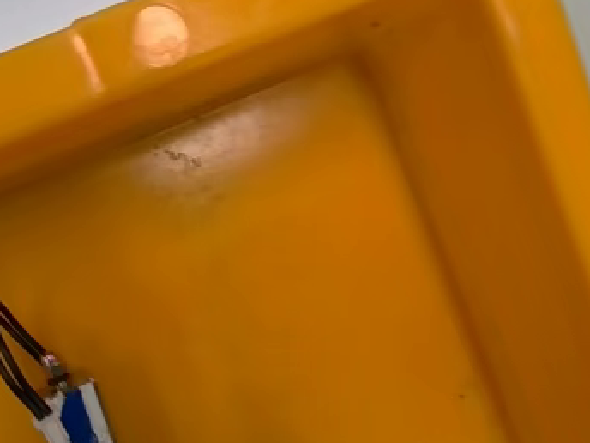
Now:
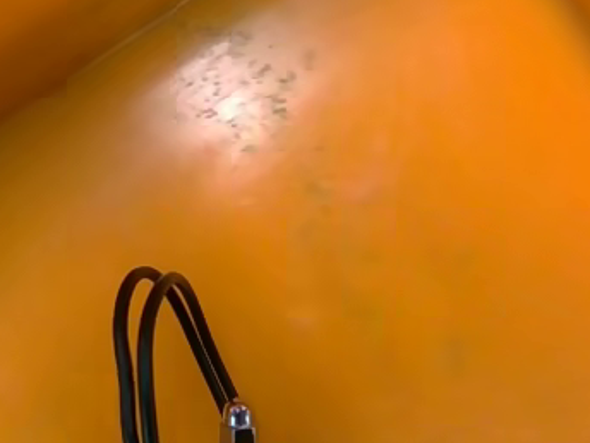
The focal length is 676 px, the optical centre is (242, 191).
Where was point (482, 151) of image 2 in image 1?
[332, 269]
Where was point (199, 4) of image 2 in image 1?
[169, 136]
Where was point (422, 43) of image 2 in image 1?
[309, 191]
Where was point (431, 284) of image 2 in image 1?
[281, 348]
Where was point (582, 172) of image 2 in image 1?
[393, 294]
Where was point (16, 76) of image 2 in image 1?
[41, 171]
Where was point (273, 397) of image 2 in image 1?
[164, 403]
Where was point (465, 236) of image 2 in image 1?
[310, 321]
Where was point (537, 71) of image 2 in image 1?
[379, 223]
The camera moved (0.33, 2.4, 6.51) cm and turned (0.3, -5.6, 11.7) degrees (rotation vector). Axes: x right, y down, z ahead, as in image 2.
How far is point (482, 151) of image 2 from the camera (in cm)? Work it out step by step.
In image 1: (332, 269)
Lens distortion: small
Without the rotation = (332, 269) rotated by (-0.3, 5.6, -11.7) degrees = (415, 247)
Shift in y = 247 - 151 = 96 px
Pixels from centre = 247 - 191 = 56 px
Depth = (focal length * move down - pixels from centre * move ahead) / shift = (676 * 2.4 - 56 * 6.51) / 96 = (1622.4 - 364.56) / 96 = 1257.84 / 96 = 13.1 cm
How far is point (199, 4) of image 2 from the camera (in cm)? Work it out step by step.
In image 1: (169, 136)
Lens distortion: small
Without the rotation = (169, 136) rotated by (-0.3, 5.6, -11.7) degrees = (226, 149)
Shift in y = 149 - 4 = 145 px
Pixels from centre = 149 - 191 = -42 px
Depth = (focal length * move down - pixels from centre * move ahead) / shift = (676 * 2.4 - (-42) * 6.51) / 145 = (1622.4 - (-273.42)) / 145 = 1895.82 / 145 = 13.1 cm
